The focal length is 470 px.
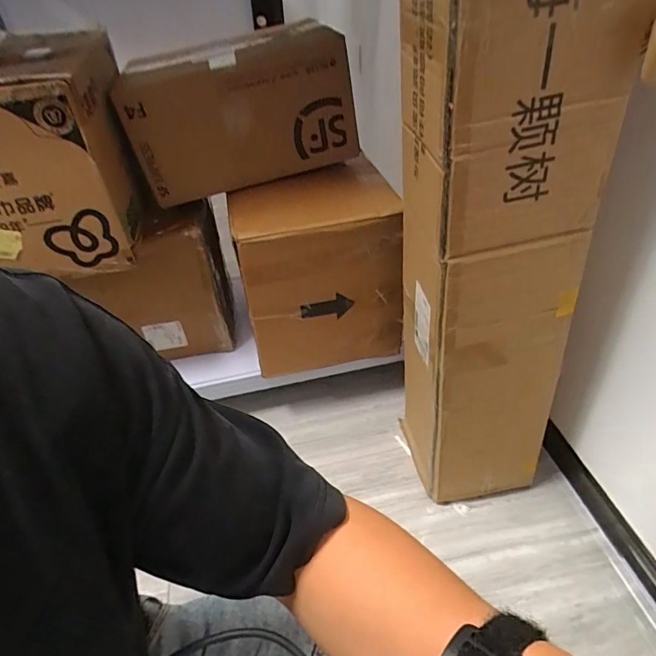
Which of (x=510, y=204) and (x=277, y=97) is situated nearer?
(x=510, y=204)

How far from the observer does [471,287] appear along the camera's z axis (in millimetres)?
579

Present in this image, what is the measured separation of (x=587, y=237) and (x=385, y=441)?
1.998 ft

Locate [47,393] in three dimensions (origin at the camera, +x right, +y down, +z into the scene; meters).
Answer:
(-0.128, 0.030, 0.212)

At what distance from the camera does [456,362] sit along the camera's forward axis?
0.672m

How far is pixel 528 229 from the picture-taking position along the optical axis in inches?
21.92

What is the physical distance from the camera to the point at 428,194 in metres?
0.599

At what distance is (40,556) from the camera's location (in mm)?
205

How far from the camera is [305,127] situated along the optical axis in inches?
33.01

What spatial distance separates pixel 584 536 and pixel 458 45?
827 mm

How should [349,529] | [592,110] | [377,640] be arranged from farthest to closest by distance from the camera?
[592,110]
[349,529]
[377,640]

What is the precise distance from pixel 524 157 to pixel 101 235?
614 millimetres

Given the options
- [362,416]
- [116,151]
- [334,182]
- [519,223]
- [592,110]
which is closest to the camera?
[592,110]

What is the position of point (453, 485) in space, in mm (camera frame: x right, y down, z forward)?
(227, 285, 844)

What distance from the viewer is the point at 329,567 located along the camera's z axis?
279 mm

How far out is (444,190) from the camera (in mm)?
512

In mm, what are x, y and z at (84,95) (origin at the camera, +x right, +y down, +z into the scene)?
(-348, -332, 665)

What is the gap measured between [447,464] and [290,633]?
42.6cm

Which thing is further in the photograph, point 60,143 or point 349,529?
point 60,143

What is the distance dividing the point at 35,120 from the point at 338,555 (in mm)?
667

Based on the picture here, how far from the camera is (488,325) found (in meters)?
0.630

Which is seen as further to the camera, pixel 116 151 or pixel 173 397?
pixel 116 151

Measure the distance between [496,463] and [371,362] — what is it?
1.136 feet
